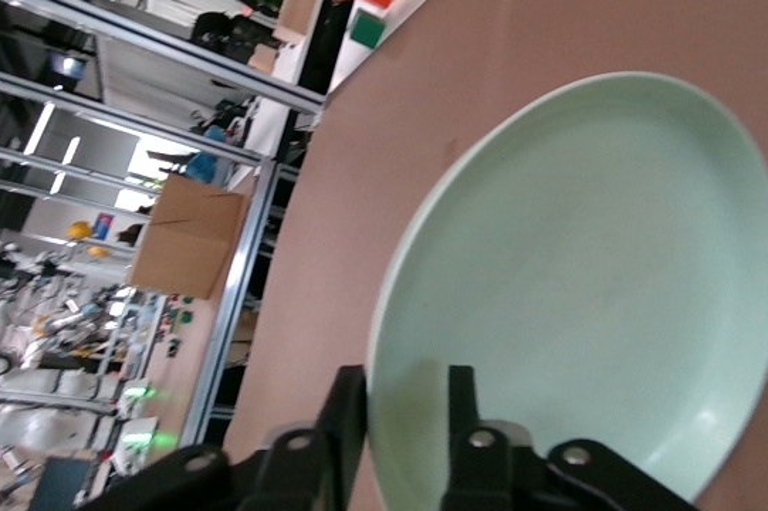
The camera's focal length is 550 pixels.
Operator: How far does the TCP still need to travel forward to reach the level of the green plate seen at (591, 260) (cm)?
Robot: about 3.0 cm
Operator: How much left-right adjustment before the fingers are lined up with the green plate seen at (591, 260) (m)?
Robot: right by 0.062 m
